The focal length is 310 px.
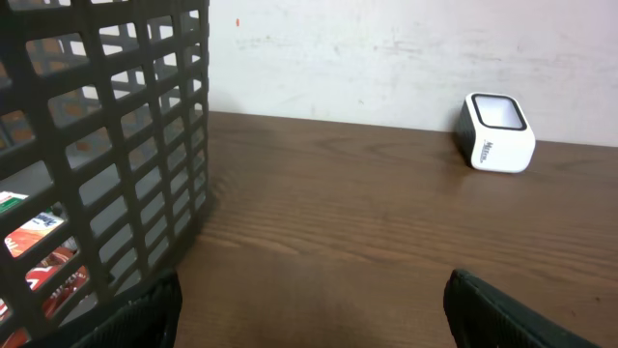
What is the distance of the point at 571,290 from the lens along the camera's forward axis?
0.304 meters

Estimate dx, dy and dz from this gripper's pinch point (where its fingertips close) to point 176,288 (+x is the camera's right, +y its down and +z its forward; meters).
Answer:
(-0.041, 0.001, 0.001)

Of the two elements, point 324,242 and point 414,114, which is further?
point 414,114

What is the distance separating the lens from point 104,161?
170mm

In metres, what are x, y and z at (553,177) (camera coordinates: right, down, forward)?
(0.375, 0.004, 0.480)

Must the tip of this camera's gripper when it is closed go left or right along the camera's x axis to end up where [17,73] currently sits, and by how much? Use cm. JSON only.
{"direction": "left", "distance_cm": 10.8}

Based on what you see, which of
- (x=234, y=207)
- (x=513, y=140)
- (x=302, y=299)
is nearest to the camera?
(x=302, y=299)

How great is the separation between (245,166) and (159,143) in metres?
0.234

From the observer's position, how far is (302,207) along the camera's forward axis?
386 mm

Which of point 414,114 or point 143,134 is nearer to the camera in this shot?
point 143,134

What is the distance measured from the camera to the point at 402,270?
0.314 metres

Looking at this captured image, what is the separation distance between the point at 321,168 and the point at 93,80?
33.9 cm

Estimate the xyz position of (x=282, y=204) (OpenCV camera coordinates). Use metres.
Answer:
(-0.036, 0.037, 0.389)

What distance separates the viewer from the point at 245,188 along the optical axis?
16.20 inches

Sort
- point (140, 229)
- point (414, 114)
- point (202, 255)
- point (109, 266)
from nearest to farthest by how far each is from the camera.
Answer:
point (109, 266), point (140, 229), point (202, 255), point (414, 114)

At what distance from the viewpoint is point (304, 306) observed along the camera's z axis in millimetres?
274

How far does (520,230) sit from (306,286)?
0.889ft

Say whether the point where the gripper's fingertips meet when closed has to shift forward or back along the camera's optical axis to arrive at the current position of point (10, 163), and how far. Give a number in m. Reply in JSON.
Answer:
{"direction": "forward", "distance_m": 0.025}

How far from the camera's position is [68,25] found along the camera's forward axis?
0.424 feet

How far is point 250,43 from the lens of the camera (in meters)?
0.562

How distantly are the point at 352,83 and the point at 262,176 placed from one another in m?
0.258

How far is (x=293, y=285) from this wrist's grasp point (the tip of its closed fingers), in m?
0.208

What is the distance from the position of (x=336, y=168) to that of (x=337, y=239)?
146 mm

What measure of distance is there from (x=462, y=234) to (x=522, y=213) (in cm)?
10.8

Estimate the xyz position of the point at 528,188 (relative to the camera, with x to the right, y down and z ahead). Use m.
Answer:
(0.315, 0.020, 0.450)

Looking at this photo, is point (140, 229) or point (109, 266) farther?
point (140, 229)

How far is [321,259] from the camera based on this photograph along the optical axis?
0.320m
